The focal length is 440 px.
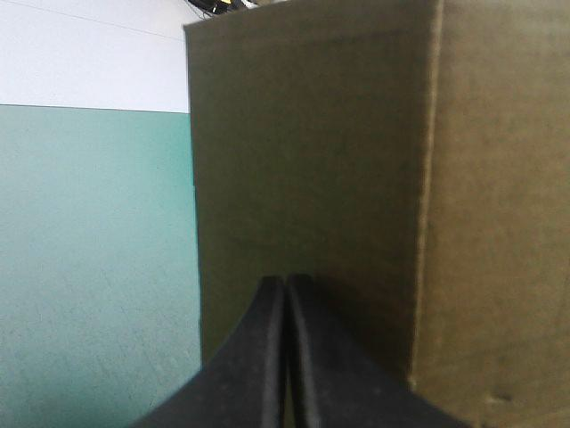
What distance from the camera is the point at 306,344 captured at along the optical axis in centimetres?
8.2

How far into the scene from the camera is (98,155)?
2.170 ft

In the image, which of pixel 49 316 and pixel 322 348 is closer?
pixel 322 348

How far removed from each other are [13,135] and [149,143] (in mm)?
214

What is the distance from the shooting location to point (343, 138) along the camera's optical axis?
10.2 cm

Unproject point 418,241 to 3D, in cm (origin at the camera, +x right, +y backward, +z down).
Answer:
(2.9, -9.3, 1.0)

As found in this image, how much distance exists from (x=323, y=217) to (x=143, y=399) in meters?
0.424

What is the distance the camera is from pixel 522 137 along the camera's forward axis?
9.6 cm

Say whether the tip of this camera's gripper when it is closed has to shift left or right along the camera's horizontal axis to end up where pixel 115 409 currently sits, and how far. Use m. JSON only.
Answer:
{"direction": "left", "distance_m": 0.161}

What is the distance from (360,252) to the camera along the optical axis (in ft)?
0.341

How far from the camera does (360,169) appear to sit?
0.329 ft

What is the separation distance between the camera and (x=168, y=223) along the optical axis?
65.4cm

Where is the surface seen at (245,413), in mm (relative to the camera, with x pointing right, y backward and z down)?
(-5, -61, 30)

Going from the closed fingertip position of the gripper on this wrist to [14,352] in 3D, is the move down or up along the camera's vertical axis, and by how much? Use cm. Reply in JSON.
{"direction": "down", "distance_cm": 11.6}

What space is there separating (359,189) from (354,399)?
1.92 inches

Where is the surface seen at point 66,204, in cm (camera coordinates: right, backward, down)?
(-27.2, -56.1, 1.6)

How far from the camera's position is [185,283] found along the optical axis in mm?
594

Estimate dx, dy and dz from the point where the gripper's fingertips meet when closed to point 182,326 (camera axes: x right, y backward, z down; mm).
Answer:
(-123, -421, 133)

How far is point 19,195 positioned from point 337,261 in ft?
1.740

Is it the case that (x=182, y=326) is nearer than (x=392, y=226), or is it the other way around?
(x=392, y=226)

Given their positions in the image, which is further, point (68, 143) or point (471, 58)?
point (68, 143)

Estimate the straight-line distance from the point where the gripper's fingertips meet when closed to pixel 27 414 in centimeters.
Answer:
37.6

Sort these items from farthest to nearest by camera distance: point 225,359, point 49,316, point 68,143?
point 68,143 > point 49,316 > point 225,359

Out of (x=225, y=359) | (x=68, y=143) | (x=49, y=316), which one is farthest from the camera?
(x=68, y=143)

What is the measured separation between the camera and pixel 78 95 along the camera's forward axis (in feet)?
2.374

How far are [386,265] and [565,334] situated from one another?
60 millimetres
